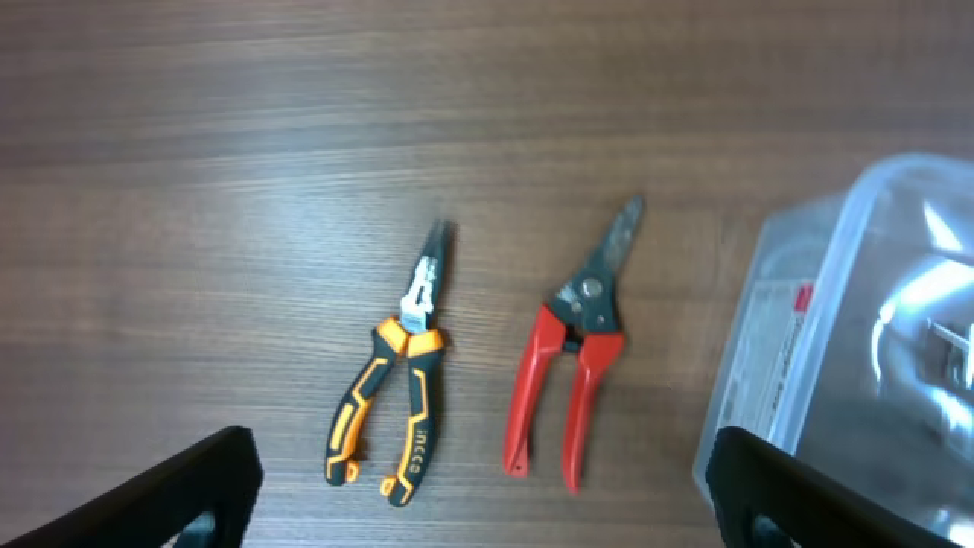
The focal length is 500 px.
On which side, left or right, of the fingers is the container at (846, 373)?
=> right
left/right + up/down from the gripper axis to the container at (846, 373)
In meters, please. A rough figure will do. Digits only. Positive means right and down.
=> (+0.20, +0.10)
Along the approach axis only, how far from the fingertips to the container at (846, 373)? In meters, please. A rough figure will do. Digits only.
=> 0.15
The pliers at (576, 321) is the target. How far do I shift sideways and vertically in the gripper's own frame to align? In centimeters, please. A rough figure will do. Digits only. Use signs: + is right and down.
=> (+5, +7)
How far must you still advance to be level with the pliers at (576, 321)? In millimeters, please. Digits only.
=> 168
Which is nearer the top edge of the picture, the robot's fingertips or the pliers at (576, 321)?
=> the pliers at (576, 321)
